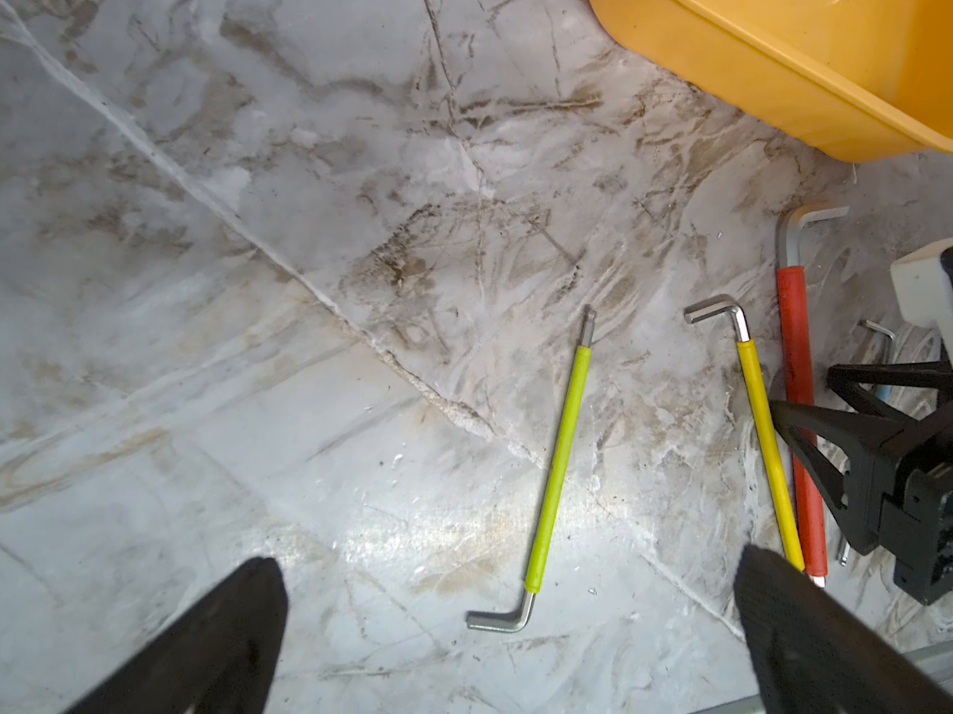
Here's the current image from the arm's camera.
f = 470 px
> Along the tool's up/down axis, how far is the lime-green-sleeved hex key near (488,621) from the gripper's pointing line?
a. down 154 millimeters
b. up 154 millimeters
a. down 154 millimeters
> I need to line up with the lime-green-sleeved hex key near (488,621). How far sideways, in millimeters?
Left 12 millimeters
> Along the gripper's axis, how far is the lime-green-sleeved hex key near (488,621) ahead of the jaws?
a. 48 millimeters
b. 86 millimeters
b. 86 millimeters
